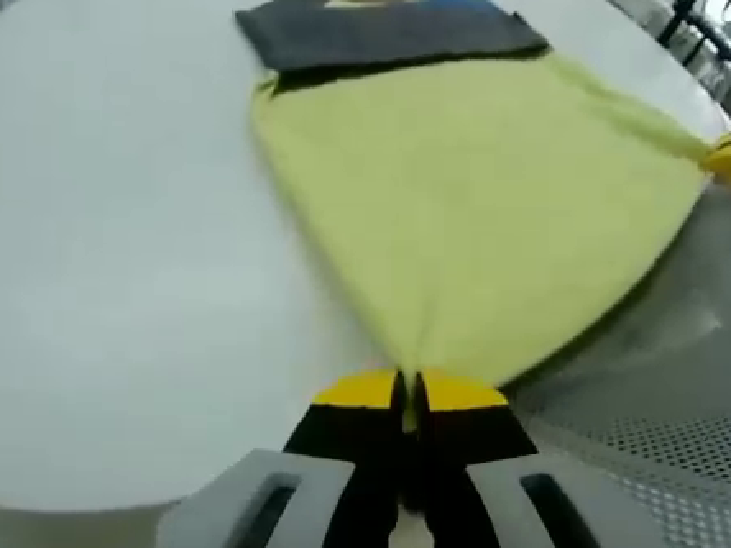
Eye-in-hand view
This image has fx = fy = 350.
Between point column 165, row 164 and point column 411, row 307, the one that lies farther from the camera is point column 165, row 164.
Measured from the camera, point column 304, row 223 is 0.19 m away.
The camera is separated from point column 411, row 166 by 0.19 m.
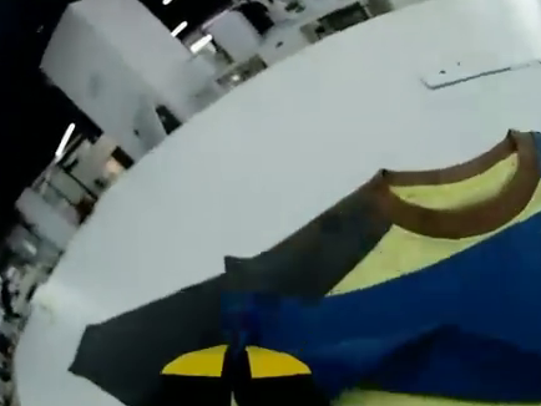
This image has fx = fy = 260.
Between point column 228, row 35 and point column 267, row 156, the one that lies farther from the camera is point column 228, row 35.
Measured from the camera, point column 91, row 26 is 1.73 m away.
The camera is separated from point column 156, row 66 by 2.28 m.
